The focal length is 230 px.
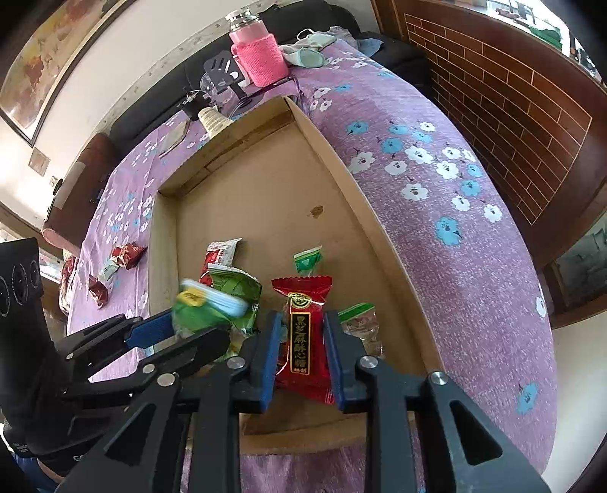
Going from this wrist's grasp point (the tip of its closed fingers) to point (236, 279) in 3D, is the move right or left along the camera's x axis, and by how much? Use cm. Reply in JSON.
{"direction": "left", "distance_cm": 5.0}

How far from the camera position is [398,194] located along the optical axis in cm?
17.3

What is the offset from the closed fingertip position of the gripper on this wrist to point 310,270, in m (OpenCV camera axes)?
(0.004, -0.027, 0.029)

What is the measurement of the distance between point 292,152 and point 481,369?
253mm

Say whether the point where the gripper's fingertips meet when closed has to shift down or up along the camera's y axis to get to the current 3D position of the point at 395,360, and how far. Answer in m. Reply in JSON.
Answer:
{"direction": "down", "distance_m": 0.029}

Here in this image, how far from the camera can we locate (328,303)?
0.160 meters

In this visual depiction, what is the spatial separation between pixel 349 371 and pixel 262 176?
20.7cm

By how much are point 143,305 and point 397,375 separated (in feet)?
1.031

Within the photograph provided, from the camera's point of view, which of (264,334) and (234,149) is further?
(234,149)

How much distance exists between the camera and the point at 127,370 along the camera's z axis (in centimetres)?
23.1

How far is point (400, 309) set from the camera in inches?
5.50

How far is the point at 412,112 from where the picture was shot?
0.212 m

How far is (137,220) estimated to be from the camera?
0.357 metres

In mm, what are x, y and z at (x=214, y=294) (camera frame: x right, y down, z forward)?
(-56, 24, 140)

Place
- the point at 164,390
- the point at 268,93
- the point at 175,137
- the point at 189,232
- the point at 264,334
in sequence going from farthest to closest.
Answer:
the point at 175,137, the point at 268,93, the point at 189,232, the point at 264,334, the point at 164,390

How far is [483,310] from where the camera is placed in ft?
0.396

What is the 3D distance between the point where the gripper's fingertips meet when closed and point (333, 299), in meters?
0.037

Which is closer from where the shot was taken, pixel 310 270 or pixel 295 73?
pixel 310 270

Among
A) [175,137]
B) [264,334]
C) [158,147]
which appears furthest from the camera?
[158,147]

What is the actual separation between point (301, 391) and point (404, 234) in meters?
0.131

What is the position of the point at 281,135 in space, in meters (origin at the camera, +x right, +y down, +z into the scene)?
(-0.024, -0.139, 0.243)

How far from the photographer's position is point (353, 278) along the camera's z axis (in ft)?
0.523

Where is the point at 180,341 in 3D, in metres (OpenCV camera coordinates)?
(-0.064, 0.045, 0.104)

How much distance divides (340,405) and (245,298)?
0.351 feet

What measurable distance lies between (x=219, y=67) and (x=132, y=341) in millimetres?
454

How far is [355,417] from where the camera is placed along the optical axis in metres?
0.123

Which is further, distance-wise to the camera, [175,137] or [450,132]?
[175,137]
